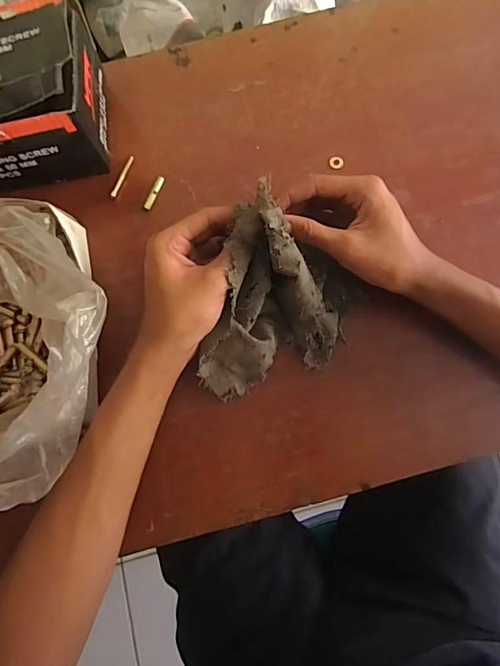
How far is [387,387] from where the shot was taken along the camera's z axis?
0.389 meters

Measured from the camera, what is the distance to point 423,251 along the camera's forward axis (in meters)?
0.350

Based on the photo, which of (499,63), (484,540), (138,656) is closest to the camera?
(499,63)

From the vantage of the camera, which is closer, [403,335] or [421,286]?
[421,286]

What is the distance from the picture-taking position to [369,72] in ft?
1.475

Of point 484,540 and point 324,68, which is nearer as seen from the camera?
point 324,68

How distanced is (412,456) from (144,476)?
0.226m

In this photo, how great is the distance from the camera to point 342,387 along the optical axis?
39.3 centimetres

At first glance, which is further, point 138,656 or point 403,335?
point 138,656

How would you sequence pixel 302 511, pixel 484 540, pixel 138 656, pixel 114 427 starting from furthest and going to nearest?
1. pixel 138 656
2. pixel 302 511
3. pixel 484 540
4. pixel 114 427

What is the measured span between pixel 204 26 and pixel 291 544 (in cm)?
107.5

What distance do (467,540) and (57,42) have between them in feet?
2.154

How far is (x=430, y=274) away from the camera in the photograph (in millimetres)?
346

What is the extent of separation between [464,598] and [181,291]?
0.455 m

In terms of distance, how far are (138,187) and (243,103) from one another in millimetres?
143

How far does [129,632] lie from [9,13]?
3.644ft

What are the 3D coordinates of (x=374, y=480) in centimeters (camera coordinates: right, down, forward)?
(10.4, 12.2, 37.7)

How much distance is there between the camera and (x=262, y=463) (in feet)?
1.264

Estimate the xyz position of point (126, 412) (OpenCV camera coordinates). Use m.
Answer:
(-0.091, 0.058, 0.336)

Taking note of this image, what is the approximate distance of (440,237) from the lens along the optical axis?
413mm

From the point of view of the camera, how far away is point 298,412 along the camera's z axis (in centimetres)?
39.2

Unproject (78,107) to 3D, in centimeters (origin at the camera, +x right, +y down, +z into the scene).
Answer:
(-14.5, -19.1, 36.7)

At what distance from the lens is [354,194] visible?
0.345 metres
